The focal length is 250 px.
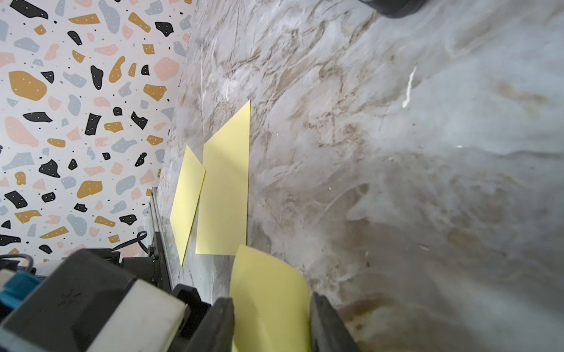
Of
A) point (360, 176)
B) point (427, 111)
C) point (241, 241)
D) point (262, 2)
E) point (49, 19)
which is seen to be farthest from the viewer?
point (49, 19)

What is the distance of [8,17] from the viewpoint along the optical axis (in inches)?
19.30

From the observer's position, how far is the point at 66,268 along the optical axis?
0.089m

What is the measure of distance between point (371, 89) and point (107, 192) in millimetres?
758

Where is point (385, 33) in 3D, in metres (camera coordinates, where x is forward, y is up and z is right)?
(0.135, 0.071, 0.055)

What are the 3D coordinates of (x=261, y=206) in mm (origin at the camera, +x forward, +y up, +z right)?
(217, -24, -18)

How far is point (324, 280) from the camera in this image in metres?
0.149

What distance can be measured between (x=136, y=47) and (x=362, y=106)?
2.212 ft

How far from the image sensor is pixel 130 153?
0.675 meters

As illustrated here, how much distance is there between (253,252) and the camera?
4.22 inches

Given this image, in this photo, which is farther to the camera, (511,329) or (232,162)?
(232,162)

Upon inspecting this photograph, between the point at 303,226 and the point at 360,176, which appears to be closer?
the point at 360,176

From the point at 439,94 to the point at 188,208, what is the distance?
367mm

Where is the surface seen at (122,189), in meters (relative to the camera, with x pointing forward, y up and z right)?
(0.693, -0.033, -0.444)

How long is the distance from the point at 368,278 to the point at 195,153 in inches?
13.49

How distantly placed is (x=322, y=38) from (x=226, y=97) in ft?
0.586

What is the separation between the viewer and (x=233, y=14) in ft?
1.152

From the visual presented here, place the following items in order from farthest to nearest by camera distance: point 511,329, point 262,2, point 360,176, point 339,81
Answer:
1. point 262,2
2. point 339,81
3. point 360,176
4. point 511,329

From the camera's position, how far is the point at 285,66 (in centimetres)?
21.6

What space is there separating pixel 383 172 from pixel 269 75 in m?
0.153

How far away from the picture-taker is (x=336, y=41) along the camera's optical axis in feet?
0.547

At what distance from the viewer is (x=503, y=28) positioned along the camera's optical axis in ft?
0.307

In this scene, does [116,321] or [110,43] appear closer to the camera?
[116,321]
